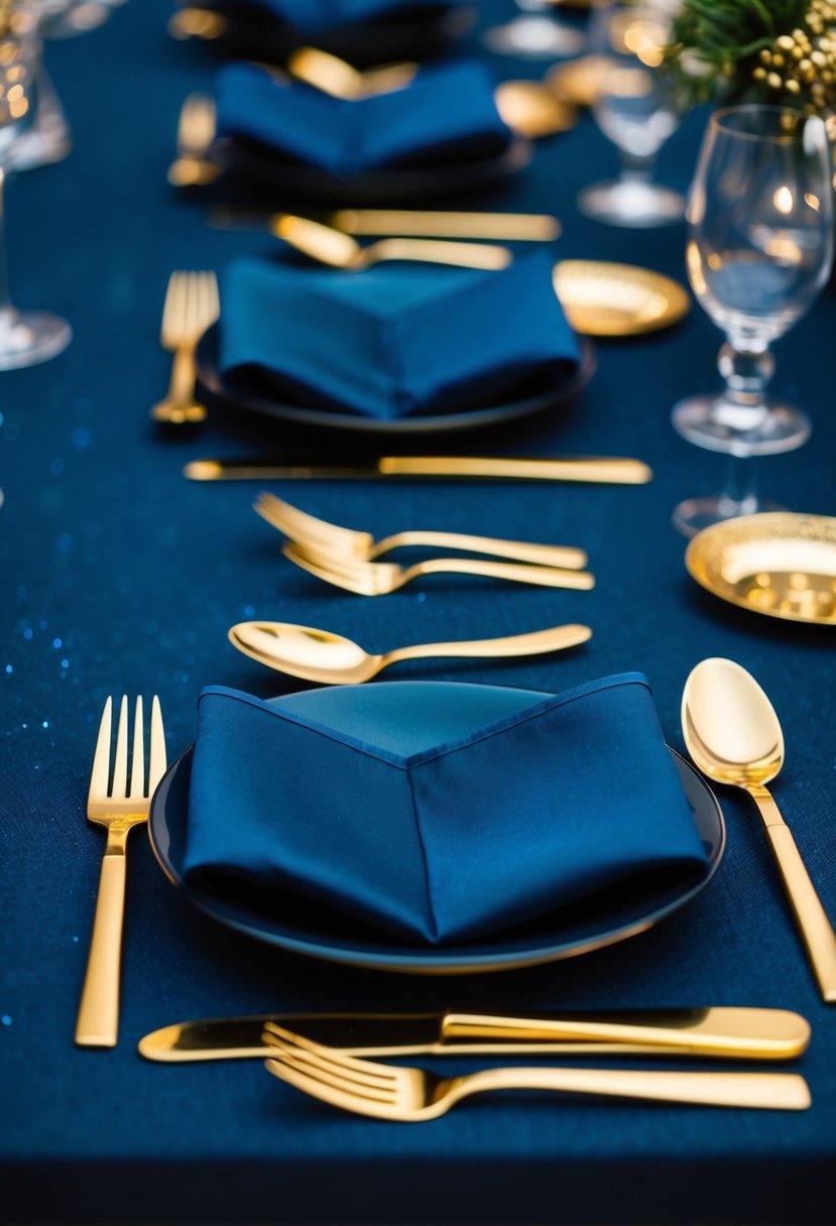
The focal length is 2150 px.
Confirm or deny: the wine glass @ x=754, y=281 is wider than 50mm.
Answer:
Yes.
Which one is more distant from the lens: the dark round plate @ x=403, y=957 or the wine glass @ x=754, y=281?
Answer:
The wine glass.
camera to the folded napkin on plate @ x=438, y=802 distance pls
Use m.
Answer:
0.838m.
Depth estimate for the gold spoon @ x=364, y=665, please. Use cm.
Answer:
96.8cm.
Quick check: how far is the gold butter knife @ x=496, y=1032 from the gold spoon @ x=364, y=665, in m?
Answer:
0.252m.
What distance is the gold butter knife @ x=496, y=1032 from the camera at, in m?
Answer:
0.755m.
